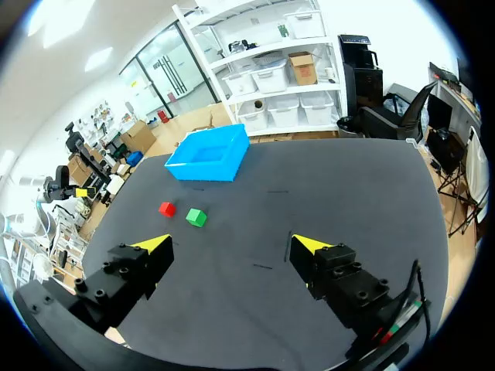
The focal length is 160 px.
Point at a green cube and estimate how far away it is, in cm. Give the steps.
Location: (196, 216)
Edges: (188, 213), (205, 222)
Apparent size = sqrt((205 - 188)^2 + (222 - 213)^2) = 19 px
True size: about 4.4 cm
Depth = focal length * true size / apparent size = 160 * 4.4 / 19 = 37.1 cm
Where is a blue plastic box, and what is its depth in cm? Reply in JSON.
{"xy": [210, 154], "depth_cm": 54.3}
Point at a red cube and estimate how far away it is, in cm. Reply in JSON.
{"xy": [167, 209], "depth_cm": 40.4}
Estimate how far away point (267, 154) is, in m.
0.436
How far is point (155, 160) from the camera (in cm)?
71.4
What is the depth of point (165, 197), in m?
0.483
